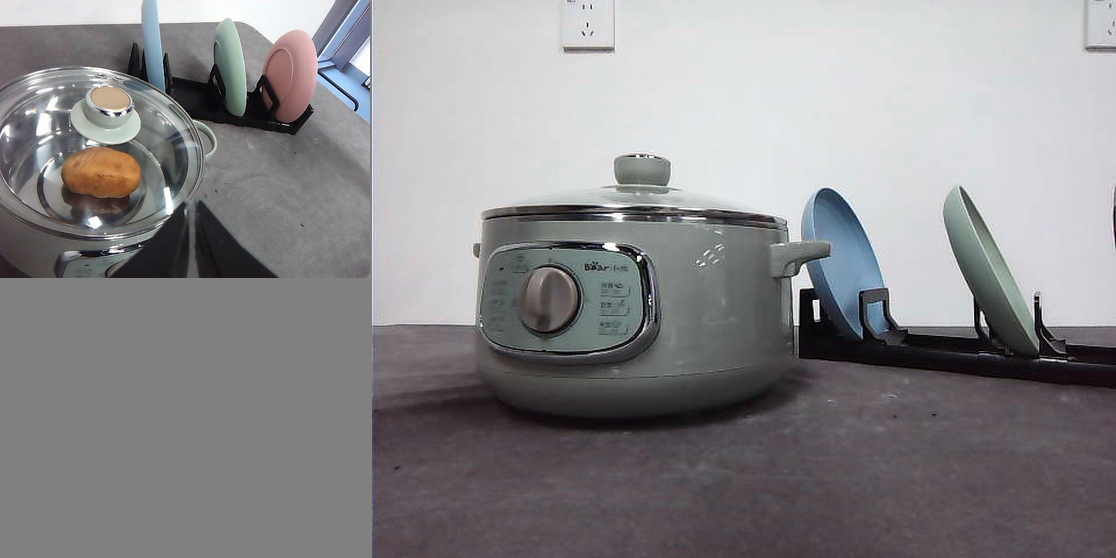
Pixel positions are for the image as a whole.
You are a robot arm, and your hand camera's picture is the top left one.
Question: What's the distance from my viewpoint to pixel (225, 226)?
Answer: around 46.9 cm

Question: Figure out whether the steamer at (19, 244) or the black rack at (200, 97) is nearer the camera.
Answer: the steamer

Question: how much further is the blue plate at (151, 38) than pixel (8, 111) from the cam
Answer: around 14.1 cm

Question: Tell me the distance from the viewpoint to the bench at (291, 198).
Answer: around 55.5 cm

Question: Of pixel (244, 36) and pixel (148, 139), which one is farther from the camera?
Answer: pixel (244, 36)

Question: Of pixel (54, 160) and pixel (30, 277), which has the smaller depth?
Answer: pixel (30, 277)

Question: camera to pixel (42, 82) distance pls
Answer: around 36.6 cm

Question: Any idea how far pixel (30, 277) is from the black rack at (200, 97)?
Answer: around 47.3 cm

